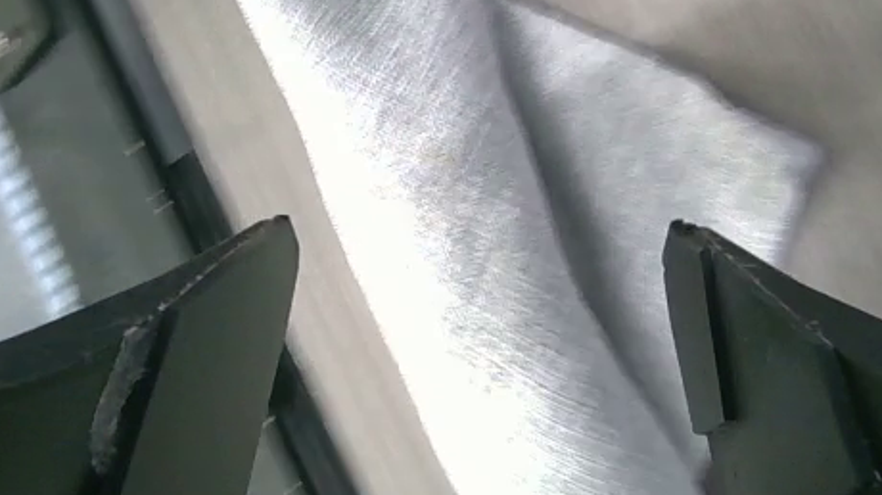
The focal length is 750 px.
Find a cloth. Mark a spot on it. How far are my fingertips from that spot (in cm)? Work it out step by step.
Where the fingertips would meet: at (479, 243), depth ≈ 14.9 cm
Cloth: at (505, 162), depth ≈ 19.4 cm
Forward = object depth - fingertip depth = 19.4 - 14.9 = 4.5 cm
Right of the fingertips ≈ 0.6 cm
Down from the fingertips ≈ -1.6 cm
Distance = √(forward² + right² + down²) = √(4.5² + 0.6² + (-1.6)²) = 4.8 cm
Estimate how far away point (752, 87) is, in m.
0.174
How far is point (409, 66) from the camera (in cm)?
19.4
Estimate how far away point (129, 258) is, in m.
0.335
